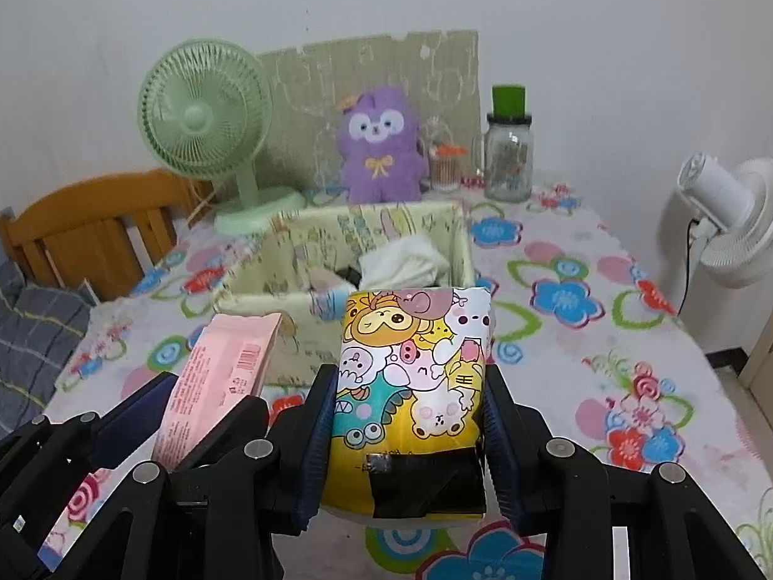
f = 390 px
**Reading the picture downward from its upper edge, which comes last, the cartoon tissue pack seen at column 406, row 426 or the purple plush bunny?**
the cartoon tissue pack

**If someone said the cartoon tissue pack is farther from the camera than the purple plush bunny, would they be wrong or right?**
wrong

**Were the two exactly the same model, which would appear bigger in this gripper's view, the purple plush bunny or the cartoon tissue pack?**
the cartoon tissue pack

